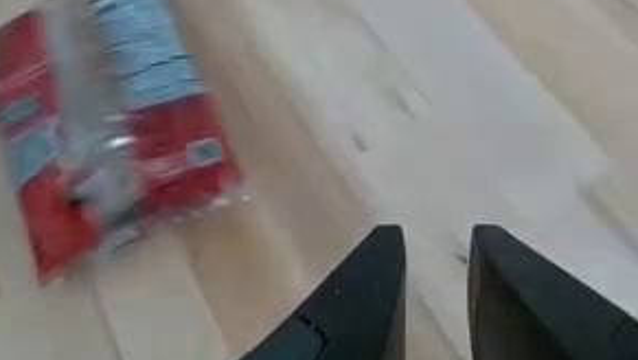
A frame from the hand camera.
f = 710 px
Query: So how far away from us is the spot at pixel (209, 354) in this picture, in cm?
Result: 29.8 centimeters
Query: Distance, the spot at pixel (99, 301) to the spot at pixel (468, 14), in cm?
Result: 21.2 centimeters
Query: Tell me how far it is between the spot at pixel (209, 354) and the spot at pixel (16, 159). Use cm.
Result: 14.4 centimeters
